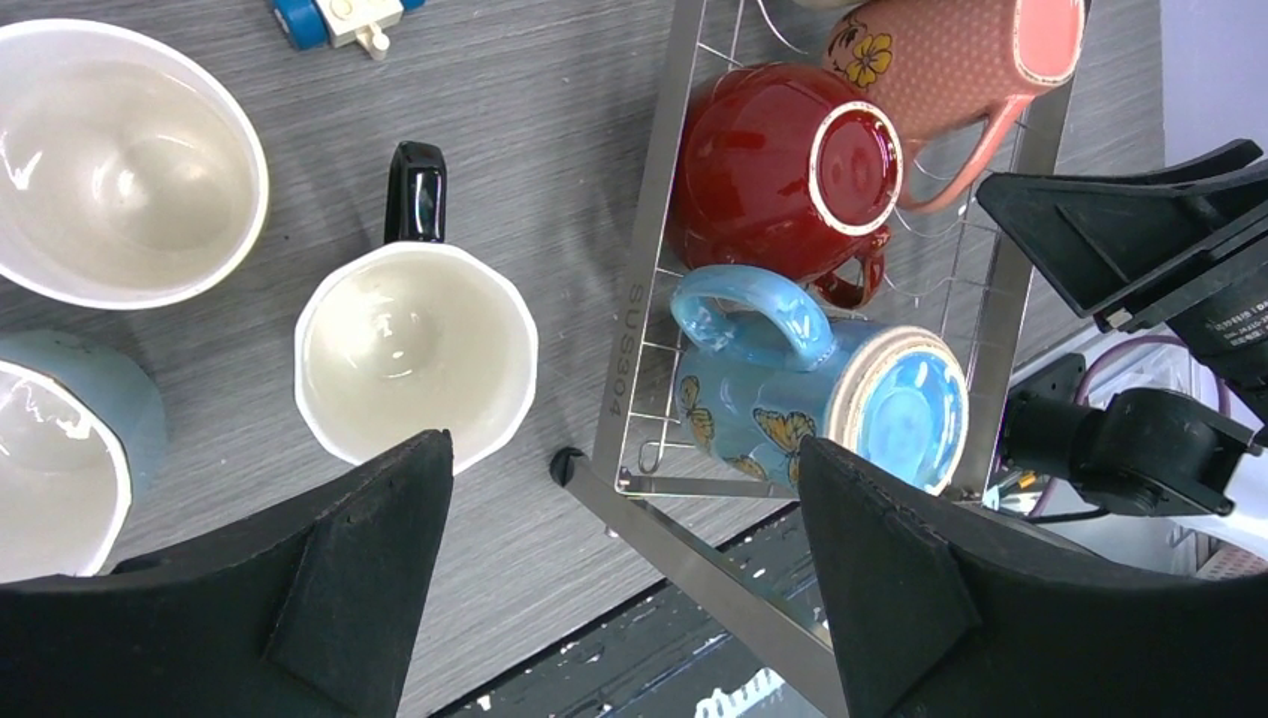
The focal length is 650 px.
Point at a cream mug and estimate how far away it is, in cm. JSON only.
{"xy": [416, 329], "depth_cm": 30.2}
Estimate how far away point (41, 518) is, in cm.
24.4
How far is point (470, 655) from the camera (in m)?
0.368
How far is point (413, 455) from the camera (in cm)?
12.3
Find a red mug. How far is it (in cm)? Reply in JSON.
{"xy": [790, 156], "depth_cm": 26.7}
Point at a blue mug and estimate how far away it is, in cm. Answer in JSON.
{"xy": [790, 374], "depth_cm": 27.1}
